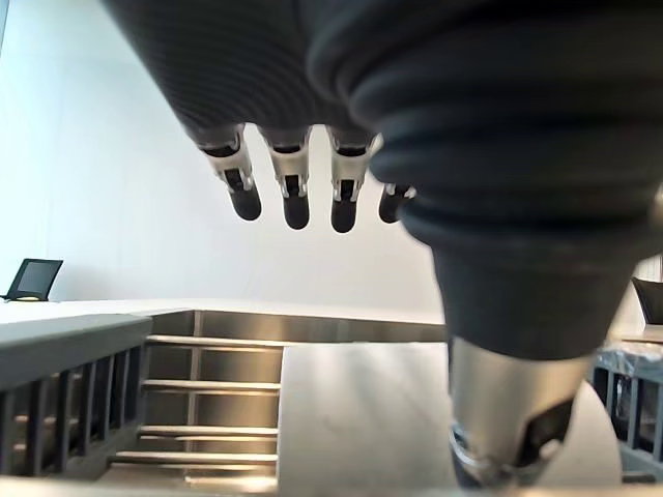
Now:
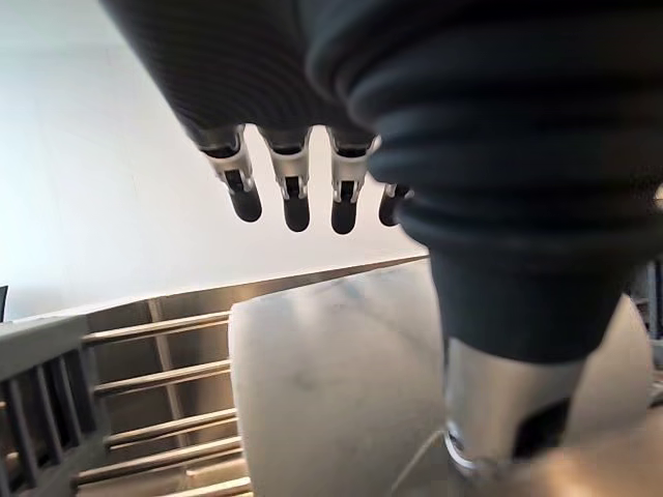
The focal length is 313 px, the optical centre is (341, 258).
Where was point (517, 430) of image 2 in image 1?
on the gripper
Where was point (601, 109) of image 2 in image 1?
on the gripper
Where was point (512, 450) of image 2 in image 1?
on the gripper
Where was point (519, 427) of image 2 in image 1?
on the gripper
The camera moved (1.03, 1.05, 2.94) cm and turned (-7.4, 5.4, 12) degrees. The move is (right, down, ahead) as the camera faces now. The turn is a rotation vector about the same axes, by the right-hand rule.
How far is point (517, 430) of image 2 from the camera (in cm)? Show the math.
In image 1: it moves with the camera, so can't triangulate
Depth by eye ≈ 6.8 cm
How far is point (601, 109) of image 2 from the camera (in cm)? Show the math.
In image 1: it moves with the camera, so can't triangulate
Depth by eye ≈ 4.3 cm
